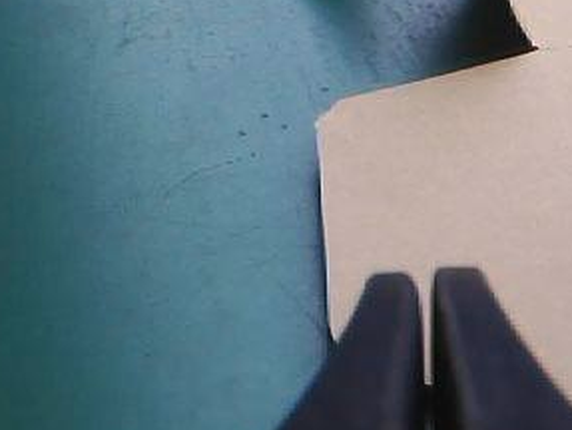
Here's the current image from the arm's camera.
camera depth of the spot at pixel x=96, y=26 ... 44.9 centimeters
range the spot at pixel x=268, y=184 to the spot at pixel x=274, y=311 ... 6.0 centimeters
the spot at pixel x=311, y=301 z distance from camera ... 33.9 centimeters
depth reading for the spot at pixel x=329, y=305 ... 33.6 centimeters
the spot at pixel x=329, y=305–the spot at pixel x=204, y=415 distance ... 5.4 centimeters
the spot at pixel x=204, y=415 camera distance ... 31.2 centimeters
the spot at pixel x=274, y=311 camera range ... 33.7 centimeters
